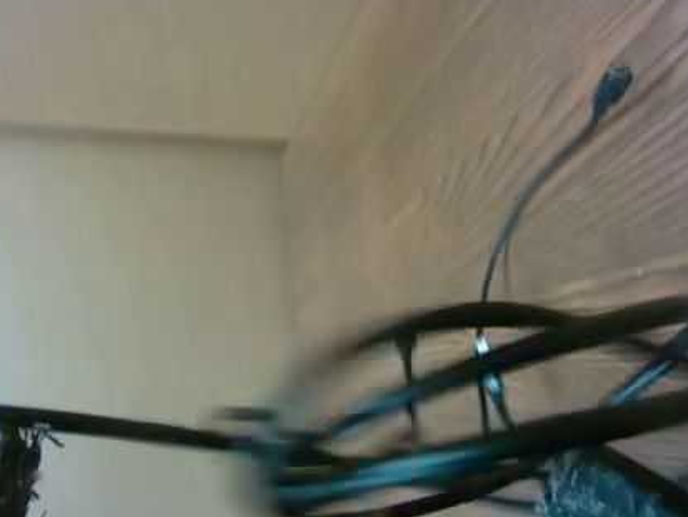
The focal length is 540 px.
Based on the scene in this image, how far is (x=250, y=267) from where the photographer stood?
904mm

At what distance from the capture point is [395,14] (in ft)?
1.743

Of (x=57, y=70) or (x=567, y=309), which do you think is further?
(x=57, y=70)

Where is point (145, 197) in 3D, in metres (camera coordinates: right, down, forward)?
(-0.329, -0.100, 0.870)

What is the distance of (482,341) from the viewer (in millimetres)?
400

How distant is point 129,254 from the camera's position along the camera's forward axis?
841mm

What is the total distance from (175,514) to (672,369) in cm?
71.6

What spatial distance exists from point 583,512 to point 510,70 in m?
0.339

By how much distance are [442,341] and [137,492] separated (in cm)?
55.0

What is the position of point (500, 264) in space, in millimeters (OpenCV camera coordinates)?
(109, 4, 392)

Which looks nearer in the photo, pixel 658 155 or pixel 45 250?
pixel 658 155

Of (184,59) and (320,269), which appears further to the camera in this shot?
(320,269)

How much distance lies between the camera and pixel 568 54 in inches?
12.82

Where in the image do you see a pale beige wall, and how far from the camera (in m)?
[55, 277], 0.795 m

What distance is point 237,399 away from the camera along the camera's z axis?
33.15 inches

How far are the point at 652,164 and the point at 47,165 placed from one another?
2.750 feet

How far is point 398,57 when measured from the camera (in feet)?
1.726

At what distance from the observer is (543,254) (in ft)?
1.148
